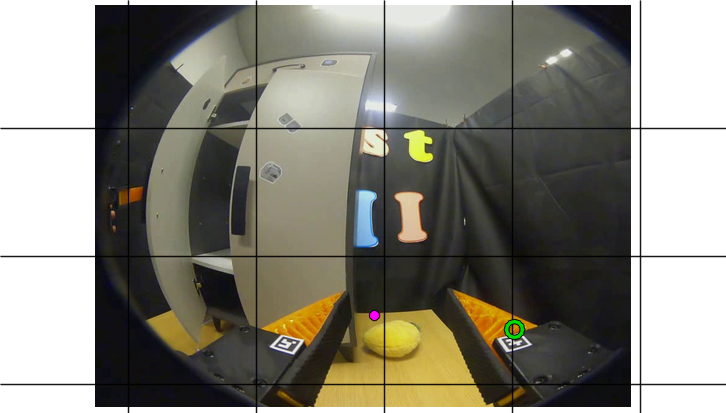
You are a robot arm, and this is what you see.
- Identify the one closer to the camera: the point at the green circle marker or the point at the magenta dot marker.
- The point at the green circle marker is the nearer one.
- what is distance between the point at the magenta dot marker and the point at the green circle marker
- Somewhere around 95.6 cm.
